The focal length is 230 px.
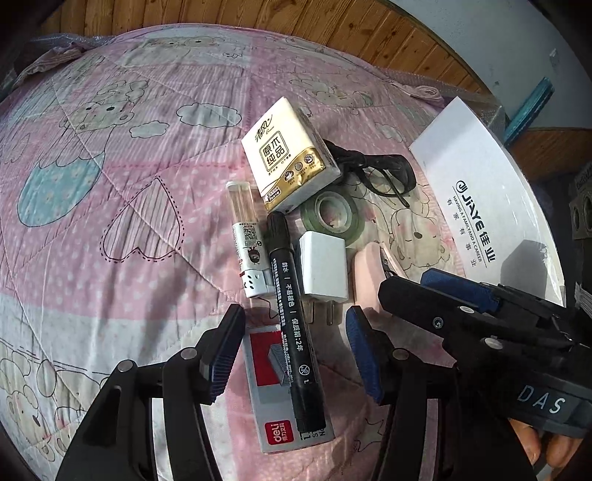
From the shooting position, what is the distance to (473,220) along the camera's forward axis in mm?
208

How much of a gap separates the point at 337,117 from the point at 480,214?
0.21 metres

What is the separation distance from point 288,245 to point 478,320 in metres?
0.11

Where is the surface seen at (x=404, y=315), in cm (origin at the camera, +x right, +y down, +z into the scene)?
(5.2, 3.1, 9.8)

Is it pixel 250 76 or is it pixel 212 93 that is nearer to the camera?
pixel 212 93

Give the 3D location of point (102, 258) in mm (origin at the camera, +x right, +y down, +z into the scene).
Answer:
(-123, 5, 106)

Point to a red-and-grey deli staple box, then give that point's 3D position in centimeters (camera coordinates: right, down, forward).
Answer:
(274, 370), at (-1.1, 6.3, 10.8)

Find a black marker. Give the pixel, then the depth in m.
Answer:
(292, 322), 0.114 m

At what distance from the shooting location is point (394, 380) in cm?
6.5

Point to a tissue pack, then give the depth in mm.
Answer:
(289,159), 137 mm

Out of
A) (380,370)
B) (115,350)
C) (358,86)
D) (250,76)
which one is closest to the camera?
(380,370)

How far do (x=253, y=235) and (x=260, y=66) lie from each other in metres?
0.30

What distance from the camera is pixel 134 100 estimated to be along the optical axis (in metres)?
0.16

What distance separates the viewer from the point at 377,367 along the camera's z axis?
0.233 feet

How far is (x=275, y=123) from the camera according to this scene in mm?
144

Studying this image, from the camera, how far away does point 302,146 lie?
0.13 metres

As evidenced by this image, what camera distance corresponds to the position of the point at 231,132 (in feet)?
0.60

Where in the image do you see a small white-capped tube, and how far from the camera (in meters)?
(248, 241), 0.136 meters

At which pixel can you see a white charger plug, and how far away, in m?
(324,266), 0.137 m

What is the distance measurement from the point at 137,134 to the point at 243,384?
0.22 m

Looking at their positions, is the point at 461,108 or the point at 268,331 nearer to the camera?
the point at 268,331

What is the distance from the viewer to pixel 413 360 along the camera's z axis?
0.07m
